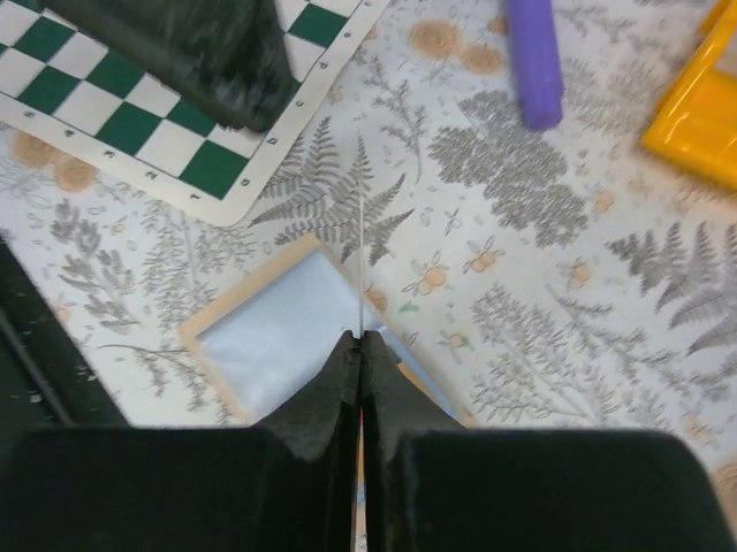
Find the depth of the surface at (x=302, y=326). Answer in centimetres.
Close to 28.9 centimetres.

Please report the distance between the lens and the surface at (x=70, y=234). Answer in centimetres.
Looks like 32.7 centimetres.

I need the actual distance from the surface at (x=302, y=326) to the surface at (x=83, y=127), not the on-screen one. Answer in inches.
It comes to 8.9 inches.

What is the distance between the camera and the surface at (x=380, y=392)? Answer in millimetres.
It's 96 millimetres away.

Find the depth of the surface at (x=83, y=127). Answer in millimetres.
I'd estimate 354 millimetres.

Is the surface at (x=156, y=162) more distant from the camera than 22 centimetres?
Yes

